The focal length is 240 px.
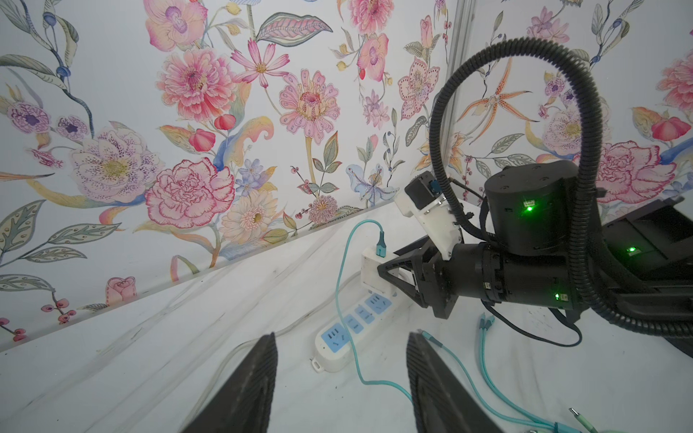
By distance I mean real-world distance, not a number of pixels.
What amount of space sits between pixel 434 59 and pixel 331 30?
35.4 cm

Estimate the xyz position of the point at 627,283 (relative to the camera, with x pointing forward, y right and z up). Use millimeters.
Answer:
(177, 208, -50)

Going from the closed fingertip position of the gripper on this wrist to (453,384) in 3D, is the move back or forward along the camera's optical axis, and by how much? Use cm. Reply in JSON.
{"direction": "back", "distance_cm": 2.7}

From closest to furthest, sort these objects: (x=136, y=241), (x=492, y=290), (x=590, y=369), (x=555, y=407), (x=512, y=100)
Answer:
(x=492, y=290) < (x=555, y=407) < (x=590, y=369) < (x=136, y=241) < (x=512, y=100)

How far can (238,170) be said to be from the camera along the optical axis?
0.513 meters

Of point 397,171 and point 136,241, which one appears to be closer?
point 136,241

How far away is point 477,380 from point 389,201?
1.817ft

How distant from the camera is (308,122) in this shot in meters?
0.562

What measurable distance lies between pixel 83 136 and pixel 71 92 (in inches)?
2.30

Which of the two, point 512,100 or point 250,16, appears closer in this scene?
point 250,16

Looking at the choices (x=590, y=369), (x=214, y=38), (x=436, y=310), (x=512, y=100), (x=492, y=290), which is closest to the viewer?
(x=492, y=290)

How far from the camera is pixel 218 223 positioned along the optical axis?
0.528 metres

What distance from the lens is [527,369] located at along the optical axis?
0.338m

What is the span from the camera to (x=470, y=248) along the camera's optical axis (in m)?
0.264

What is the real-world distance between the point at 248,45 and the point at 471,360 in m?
0.611

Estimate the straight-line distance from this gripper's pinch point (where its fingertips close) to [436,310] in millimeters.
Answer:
209

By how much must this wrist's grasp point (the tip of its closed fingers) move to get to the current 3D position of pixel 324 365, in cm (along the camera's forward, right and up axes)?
(24.5, -2.6, -15.2)

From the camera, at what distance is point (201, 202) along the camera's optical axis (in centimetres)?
49.3

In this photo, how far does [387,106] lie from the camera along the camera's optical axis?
0.675 meters

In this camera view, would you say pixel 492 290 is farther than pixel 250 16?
No

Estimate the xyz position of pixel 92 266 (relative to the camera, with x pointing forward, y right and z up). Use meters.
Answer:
(0.431, -0.445, -0.093)

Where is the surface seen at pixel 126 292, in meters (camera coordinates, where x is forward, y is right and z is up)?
(0.476, -0.424, -0.149)

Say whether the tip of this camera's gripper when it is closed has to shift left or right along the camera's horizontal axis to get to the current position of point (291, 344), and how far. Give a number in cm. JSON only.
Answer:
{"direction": "left", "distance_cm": 8.1}

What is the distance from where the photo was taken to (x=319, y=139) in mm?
593

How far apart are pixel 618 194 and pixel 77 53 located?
3.323 ft

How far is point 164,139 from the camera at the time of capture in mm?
425

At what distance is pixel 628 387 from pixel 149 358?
663 millimetres
